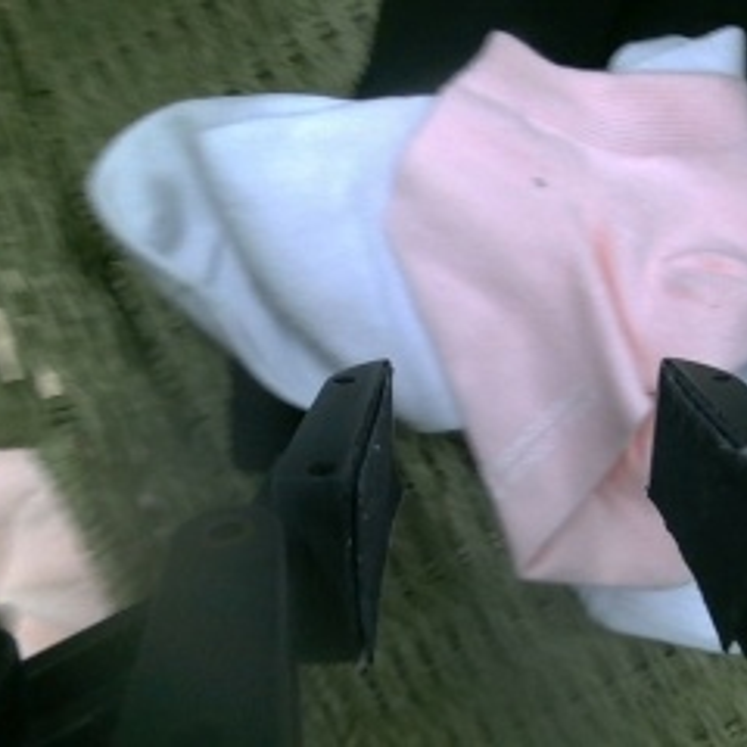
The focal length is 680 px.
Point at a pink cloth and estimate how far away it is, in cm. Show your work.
Location: (583, 219)
Edge pixels: (531, 578), (623, 76)
Apparent size = √((623 − 531)² + (578 − 76)²) = 510 px
Actual size ≈ 12.0 cm
Distance = focal length × actual size / apparent size = 680 × 12.0 / 510 = 16.0 cm
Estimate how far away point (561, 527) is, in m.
0.150
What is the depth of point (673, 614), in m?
0.177
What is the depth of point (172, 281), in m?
0.165
